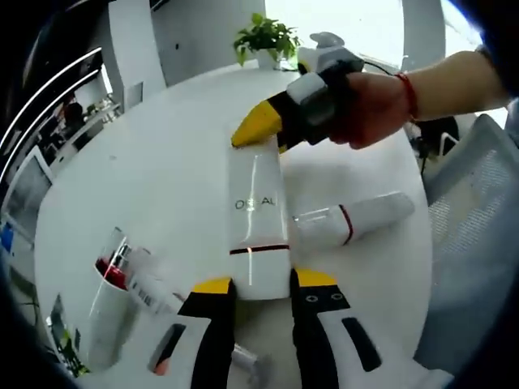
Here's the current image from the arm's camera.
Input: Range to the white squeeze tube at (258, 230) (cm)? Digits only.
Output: 11.0
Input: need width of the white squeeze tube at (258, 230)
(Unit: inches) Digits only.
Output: 1.6
